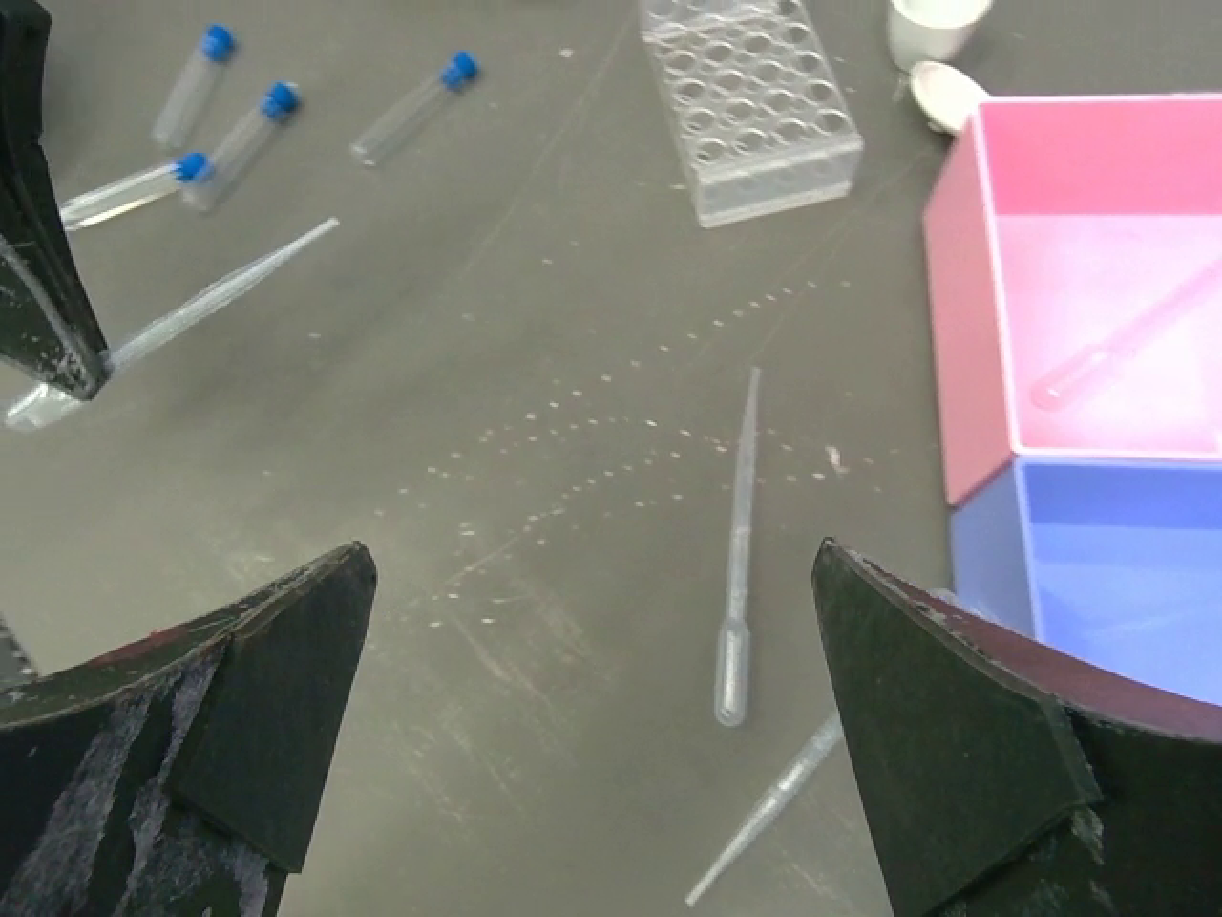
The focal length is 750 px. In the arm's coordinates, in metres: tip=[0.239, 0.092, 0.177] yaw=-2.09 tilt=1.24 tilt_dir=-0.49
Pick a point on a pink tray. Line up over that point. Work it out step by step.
Pink tray: pixel (1075, 209)
Going straight down, the gripper lands at: (633, 661)
Offset right in the image ≈ 0.207 m
Offset up in the image ≈ 0.199 m
Image right, in the arm's axes = (cos(yaw), sin(yaw)) = (cos(-2.09), sin(-2.09)) = (-0.496, -0.868)
Image up, in the arm's axes = (-sin(yaw), cos(yaw)) = (0.868, -0.496)
Move = offset right * image right + offset up * image up = 0.207 * (-0.496, -0.868) + 0.199 * (0.868, -0.496) = (0.070, -0.278) m
Goal = tip + move = (0.239, 0.092) + (0.070, -0.278) = (0.309, -0.186) m
Length of the move = sqrt(0.070^2 + (-0.278)^2) = 0.287 m
Lined up to begin with (within 0.02 m)? 0.287 >= 0.02, so no
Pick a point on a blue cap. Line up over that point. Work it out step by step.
Blue cap: pixel (218, 42)
Going straight down, the gripper lands at: (633, 661)
Offset right in the image ≈ -0.238 m
Offset up in the image ≈ 0.349 m
Image right, in the arm's axes = (cos(yaw), sin(yaw)) = (cos(-2.09), sin(-2.09)) = (-0.496, -0.868)
Image up, in the arm's axes = (-sin(yaw), cos(yaw)) = (0.868, -0.496)
Move = offset right * image right + offset up * image up = -0.238 * (-0.496, -0.868) + 0.349 * (0.868, -0.496) = (0.421, 0.033) m
Goal = tip + move = (0.239, 0.092) + (0.421, 0.033) = (0.660, 0.125) m
Length of the move = sqrt(0.421^2 + 0.033^2) = 0.422 m
Lined up to begin with (within 0.02 m)? 0.422 >= 0.02, so no
